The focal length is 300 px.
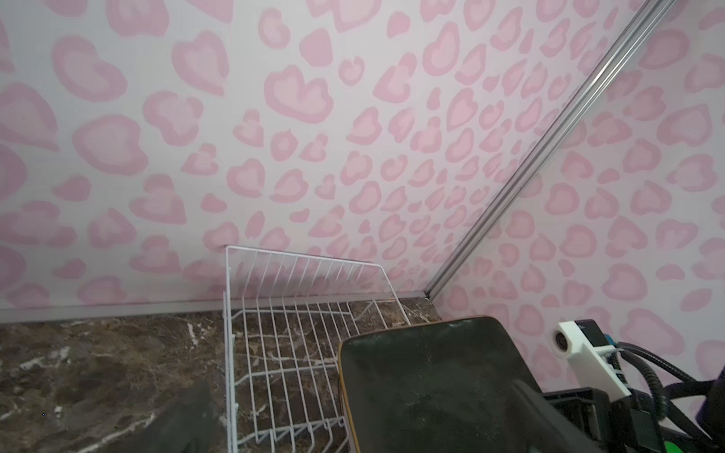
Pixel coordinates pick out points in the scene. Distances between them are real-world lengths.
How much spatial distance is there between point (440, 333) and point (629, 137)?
0.64 metres

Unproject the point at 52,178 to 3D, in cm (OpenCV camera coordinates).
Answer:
(-35.6, -5.2, 33.7)

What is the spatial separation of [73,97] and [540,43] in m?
0.71

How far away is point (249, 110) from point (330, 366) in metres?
0.42

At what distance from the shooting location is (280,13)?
0.35 metres

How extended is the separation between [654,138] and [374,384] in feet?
2.39

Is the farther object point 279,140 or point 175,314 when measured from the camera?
point 175,314

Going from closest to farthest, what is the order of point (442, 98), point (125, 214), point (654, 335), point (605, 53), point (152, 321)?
point (125, 214)
point (152, 321)
point (442, 98)
point (654, 335)
point (605, 53)

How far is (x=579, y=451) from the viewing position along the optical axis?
6.8cm

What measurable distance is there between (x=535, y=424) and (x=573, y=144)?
2.645 ft

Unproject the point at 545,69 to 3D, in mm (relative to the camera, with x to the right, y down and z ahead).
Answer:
(365, -295, 612)

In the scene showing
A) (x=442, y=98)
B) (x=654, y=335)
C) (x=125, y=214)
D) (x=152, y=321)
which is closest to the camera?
(x=125, y=214)

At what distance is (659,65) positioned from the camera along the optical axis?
2.012 feet

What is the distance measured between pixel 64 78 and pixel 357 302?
23.99 inches

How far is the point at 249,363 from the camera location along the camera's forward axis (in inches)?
19.30

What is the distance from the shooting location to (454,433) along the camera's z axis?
0.26m

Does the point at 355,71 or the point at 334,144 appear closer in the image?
the point at 355,71

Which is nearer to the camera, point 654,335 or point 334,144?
point 334,144

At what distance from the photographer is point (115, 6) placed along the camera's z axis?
0.932 feet

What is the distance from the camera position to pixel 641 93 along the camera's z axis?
63.1cm

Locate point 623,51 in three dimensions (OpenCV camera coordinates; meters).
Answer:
(0.546, -0.344, 0.645)

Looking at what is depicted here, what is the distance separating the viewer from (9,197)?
0.33 metres

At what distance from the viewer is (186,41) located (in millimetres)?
325
